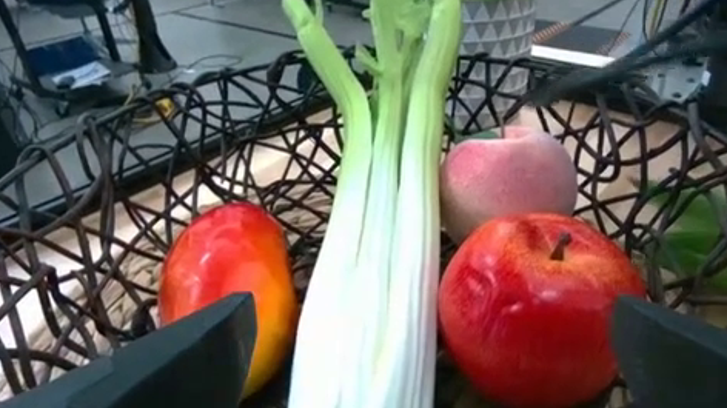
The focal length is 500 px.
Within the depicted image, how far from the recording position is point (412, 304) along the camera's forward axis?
0.198 metres

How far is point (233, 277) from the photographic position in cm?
22.9

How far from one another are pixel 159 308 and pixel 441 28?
0.710 feet

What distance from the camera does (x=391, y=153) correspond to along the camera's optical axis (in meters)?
0.258

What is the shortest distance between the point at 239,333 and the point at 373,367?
0.098 metres

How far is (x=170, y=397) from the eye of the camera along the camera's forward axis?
73mm

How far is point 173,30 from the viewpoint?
4115 millimetres

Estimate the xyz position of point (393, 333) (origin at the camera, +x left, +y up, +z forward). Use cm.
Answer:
(-1.2, -5.0, 19.1)

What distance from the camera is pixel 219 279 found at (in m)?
0.229

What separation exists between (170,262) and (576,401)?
0.193 meters

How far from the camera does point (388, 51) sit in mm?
290

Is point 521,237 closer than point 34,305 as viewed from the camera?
Yes

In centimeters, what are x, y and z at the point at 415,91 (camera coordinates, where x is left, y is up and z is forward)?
(-2.9, 6.3, 28.2)

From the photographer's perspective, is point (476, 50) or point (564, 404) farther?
point (476, 50)

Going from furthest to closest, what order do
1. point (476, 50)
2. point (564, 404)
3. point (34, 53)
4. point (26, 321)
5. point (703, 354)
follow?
point (34, 53) > point (476, 50) > point (26, 321) > point (564, 404) > point (703, 354)

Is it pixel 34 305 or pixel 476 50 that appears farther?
pixel 476 50

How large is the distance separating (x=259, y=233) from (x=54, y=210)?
229 mm

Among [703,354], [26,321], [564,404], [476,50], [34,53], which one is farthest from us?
[34,53]

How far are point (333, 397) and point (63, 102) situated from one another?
3.417 metres

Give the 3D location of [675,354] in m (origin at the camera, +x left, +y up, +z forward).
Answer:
(-0.054, -0.026, 0.081)

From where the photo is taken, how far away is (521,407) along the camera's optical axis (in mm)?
191

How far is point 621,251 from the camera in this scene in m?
0.195

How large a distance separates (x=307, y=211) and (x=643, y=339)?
30.9 cm
